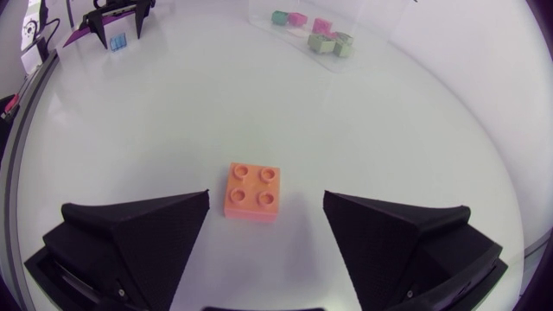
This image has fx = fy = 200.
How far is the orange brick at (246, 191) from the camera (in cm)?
11.9
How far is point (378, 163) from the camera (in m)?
0.163
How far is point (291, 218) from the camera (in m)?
0.124
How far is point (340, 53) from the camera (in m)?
0.230
